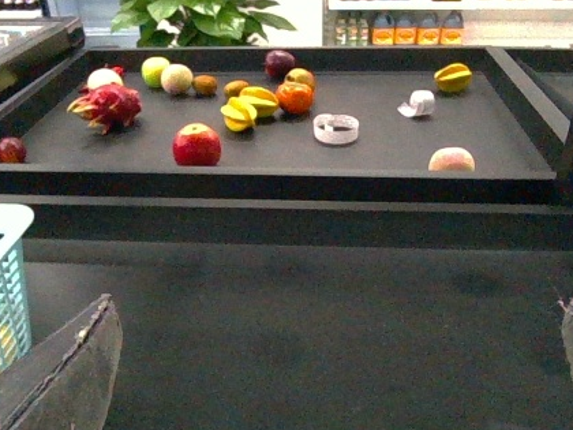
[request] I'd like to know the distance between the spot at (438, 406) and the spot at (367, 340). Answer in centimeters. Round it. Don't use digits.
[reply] twelve centimetres
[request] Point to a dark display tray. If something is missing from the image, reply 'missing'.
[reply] (379, 141)
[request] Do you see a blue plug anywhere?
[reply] no
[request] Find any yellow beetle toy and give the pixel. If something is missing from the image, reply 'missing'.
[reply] missing
